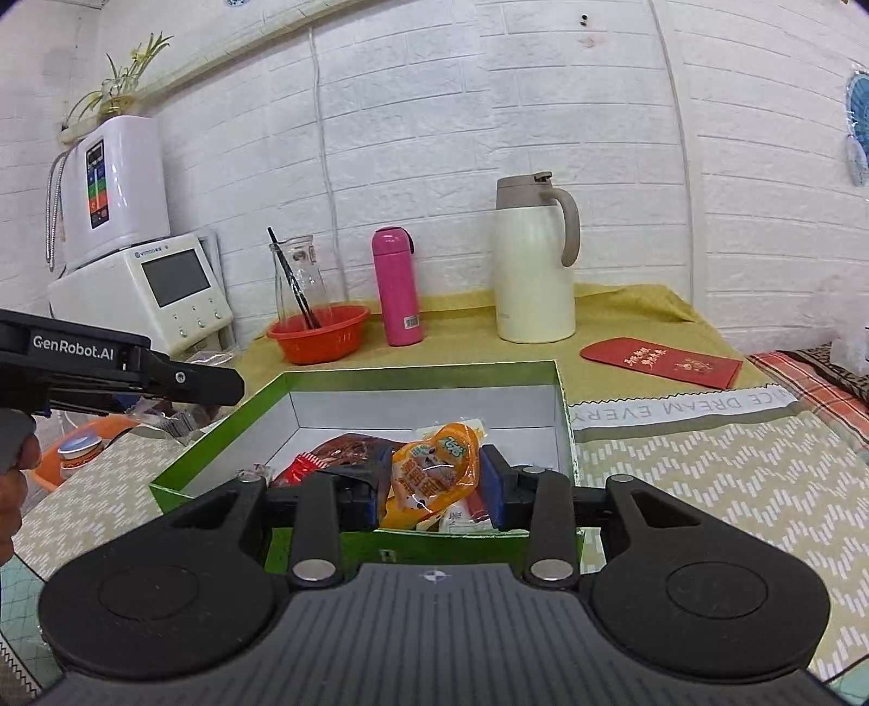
Moving the pink flask over to the red envelope requires a horizontal shift in the frame to the right.
direction to move the cream thermal jug to reach the pink flask, left or right: left
the depth move for the red envelope to reach the pink flask, relative to the camera, is farther
In this shot, the vertical image direction of the pink flask with respect to the red envelope is up.
